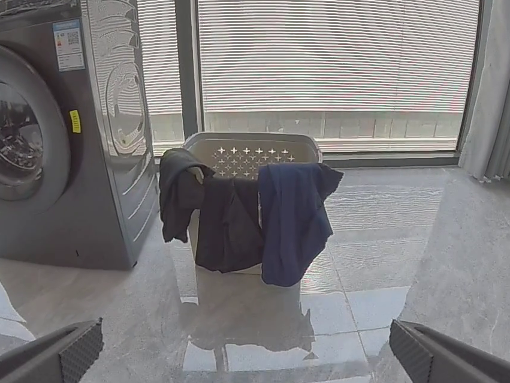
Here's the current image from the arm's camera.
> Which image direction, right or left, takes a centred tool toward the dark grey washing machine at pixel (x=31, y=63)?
left
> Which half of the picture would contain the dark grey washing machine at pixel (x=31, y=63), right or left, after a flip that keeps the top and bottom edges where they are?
right
